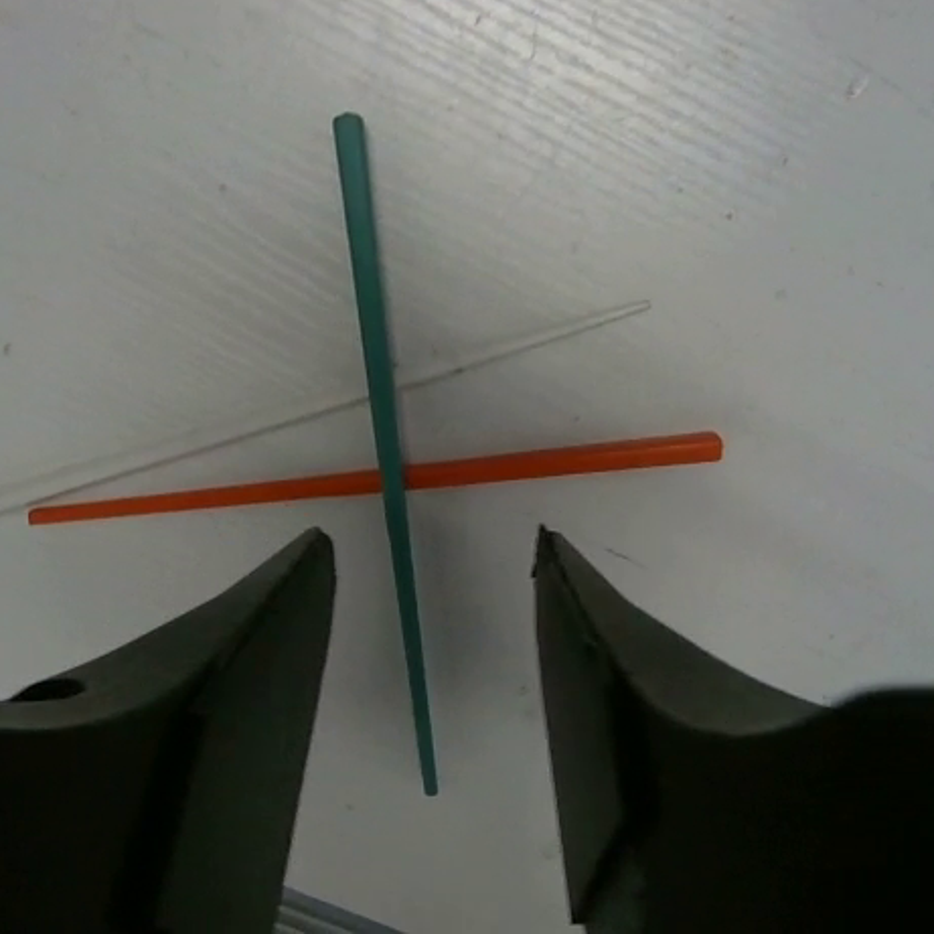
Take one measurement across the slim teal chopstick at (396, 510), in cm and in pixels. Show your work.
True span ≈ 19.7 cm
Edges: (347, 114), (432, 795)
Span in pixels = sqrt((432 - 347)^2 + (795 - 114)^2) = 686 px
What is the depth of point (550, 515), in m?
0.218
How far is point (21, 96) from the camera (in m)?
0.186
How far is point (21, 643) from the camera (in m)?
0.234
